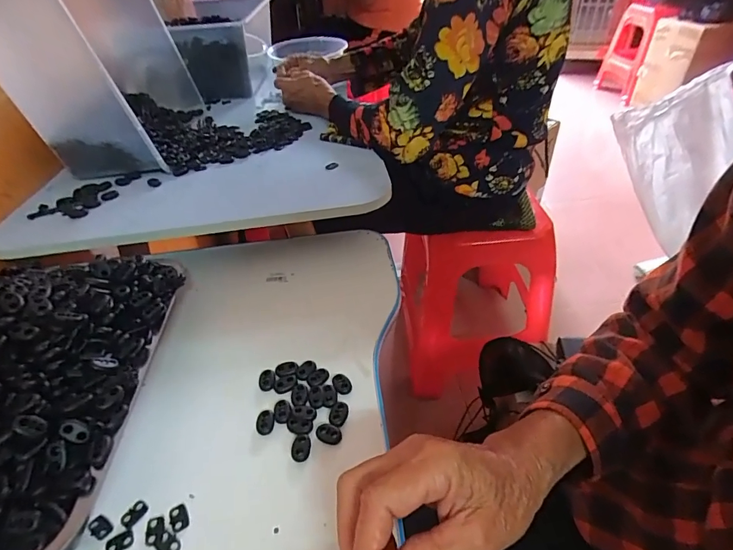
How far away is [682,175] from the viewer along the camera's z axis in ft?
4.384

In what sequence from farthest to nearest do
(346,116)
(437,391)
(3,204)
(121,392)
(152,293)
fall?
(437,391), (346,116), (3,204), (152,293), (121,392)

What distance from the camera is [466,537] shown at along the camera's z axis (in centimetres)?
22.2

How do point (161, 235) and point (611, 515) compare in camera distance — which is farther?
point (161, 235)

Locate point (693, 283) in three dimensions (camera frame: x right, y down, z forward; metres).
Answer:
(0.235, 0.006, 0.301)

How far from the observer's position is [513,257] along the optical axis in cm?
90.5

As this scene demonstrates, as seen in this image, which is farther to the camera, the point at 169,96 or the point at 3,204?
the point at 169,96

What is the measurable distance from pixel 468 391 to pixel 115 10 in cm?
106.8

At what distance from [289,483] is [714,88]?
1.512 metres

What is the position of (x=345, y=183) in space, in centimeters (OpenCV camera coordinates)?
(-3.0, -13.2, 60.1)

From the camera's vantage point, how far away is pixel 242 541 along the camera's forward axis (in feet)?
0.955

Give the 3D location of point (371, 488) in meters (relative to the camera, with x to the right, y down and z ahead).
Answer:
(0.003, 0.117, 0.228)

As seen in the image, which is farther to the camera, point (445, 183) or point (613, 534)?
point (445, 183)

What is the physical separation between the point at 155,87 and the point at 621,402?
894 mm

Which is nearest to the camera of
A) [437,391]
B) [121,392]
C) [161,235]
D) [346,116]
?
[121,392]

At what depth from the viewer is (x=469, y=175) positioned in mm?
748

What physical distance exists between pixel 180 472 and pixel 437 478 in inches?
8.64

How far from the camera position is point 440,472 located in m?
0.230

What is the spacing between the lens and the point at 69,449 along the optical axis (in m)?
0.288

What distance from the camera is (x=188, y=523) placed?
302 millimetres

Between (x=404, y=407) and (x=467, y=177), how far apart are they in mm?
657

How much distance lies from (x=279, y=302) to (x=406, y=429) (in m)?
0.750

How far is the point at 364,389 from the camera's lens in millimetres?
374
